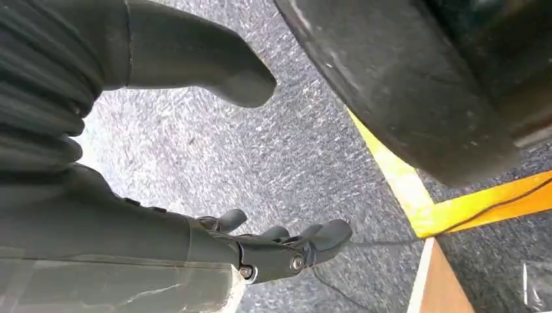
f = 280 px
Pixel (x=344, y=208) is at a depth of 708 millimetres.
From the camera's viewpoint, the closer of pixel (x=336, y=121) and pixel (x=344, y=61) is pixel (x=344, y=61).
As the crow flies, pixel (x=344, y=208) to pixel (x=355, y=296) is 243 millimetres.
